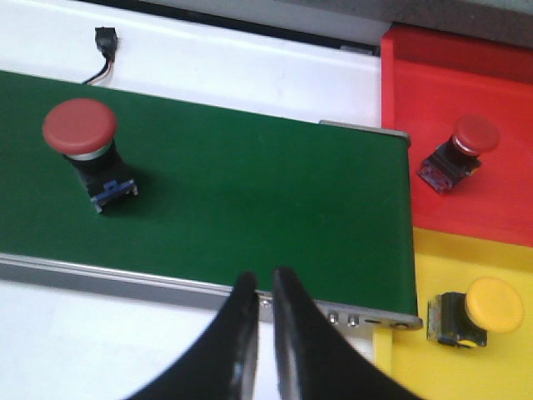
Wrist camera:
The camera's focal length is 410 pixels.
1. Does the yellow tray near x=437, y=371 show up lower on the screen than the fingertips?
Yes.
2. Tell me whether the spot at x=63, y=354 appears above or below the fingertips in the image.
Below.
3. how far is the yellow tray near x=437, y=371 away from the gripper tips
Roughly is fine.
27 cm.
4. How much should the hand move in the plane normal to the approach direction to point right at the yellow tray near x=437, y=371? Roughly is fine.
13 cm right, 18 cm down.
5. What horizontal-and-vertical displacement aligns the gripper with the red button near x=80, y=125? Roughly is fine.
11 cm left, 2 cm up.
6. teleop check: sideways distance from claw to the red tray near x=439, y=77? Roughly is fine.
20 cm right.
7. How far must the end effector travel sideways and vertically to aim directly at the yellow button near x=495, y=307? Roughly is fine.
15 cm right, 10 cm down.
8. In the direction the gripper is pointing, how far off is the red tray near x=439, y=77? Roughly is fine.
40 cm.
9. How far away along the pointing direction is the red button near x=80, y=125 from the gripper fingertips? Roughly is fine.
13 cm.
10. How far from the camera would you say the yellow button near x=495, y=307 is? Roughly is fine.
27 cm.
